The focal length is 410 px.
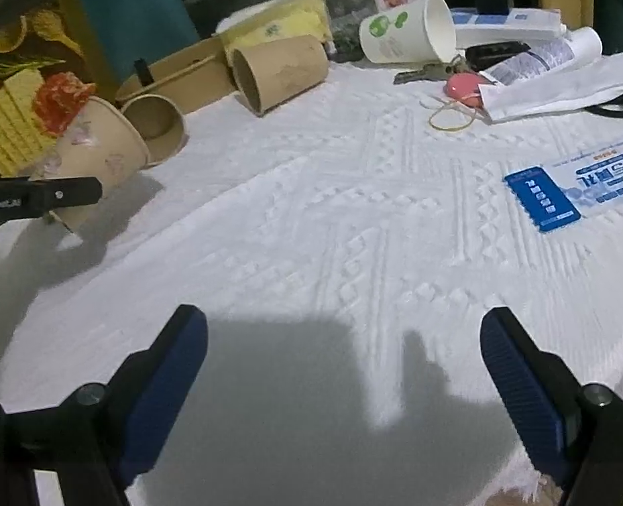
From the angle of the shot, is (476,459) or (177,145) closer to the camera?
(476,459)

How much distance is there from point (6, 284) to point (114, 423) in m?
0.38

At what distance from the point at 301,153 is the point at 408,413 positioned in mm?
227

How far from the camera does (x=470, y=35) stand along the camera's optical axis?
357 mm

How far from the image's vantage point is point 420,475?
144mm

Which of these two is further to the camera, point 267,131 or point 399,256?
point 267,131

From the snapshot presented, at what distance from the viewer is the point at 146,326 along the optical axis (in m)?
0.25

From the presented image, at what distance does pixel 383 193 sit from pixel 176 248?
15.3cm

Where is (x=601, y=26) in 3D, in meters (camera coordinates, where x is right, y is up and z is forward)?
(0.621, 0.467, 0.617)

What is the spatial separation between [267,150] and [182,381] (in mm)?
276

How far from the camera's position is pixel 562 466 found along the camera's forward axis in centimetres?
6.1

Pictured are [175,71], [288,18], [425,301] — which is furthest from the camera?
[175,71]

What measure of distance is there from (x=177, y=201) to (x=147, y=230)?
37mm

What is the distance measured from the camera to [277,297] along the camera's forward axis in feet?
0.76

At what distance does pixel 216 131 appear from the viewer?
1.343 ft

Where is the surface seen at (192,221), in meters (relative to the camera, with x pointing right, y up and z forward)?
(-0.091, 0.023, 0.307)

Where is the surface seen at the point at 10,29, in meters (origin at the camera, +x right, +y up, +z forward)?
(-0.348, 0.232, 0.317)

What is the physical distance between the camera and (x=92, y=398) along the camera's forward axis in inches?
3.00

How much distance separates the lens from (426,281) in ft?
0.68

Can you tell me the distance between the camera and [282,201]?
0.29 meters

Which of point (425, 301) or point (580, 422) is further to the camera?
point (425, 301)

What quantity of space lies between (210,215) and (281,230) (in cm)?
6.9

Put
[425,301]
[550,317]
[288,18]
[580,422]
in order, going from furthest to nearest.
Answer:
[288,18]
[425,301]
[550,317]
[580,422]
